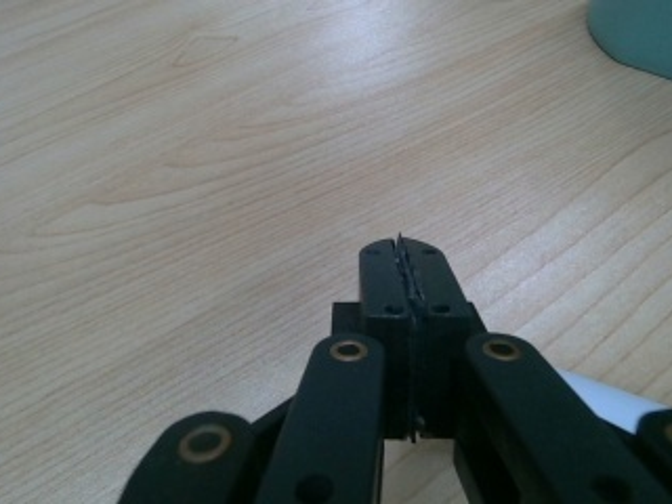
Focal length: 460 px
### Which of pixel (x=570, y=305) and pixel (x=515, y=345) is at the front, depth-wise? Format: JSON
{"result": "pixel (x=515, y=345)"}

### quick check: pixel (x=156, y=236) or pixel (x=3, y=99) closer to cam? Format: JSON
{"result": "pixel (x=156, y=236)"}

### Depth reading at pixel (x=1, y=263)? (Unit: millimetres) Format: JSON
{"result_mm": 160}

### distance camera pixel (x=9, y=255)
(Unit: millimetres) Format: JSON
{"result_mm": 162}

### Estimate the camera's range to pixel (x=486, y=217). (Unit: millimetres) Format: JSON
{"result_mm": 158}

